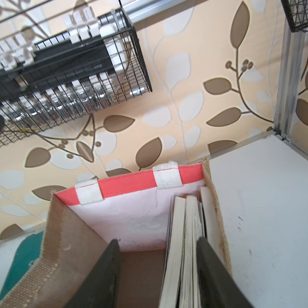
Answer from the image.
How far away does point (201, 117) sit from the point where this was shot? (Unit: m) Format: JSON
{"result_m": 0.500}
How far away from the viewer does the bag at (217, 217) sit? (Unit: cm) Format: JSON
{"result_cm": 19.5}
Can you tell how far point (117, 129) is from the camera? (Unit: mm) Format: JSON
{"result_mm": 478}
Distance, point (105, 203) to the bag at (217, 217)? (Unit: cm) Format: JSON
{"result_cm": 17.9}
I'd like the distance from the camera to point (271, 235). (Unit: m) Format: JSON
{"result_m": 0.352}
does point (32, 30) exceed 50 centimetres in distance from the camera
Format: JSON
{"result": false}
